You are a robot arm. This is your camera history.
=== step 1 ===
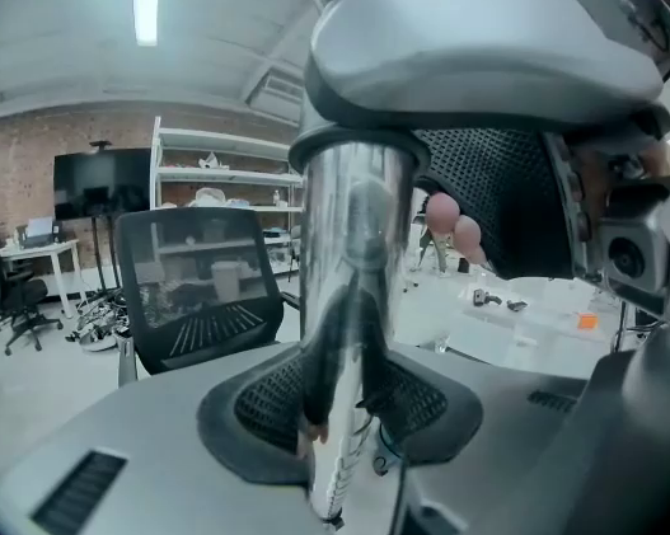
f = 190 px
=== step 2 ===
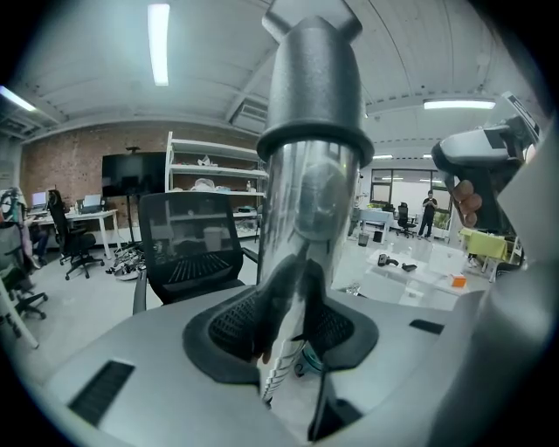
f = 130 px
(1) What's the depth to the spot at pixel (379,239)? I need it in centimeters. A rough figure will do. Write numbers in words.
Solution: three hundred thirty-six centimetres
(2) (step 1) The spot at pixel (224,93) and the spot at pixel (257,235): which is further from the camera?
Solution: the spot at pixel (224,93)
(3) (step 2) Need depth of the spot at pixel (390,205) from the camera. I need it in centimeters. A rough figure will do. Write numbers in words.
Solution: four hundred ninety-six centimetres
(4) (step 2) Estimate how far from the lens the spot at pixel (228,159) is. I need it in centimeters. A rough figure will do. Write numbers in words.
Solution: two hundred ninety-one centimetres
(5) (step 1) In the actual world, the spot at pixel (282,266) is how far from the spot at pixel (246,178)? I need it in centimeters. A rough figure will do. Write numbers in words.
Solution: one hundred forty-one centimetres
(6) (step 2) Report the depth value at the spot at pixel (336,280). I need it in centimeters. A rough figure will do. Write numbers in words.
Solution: one hundred sixty-two centimetres
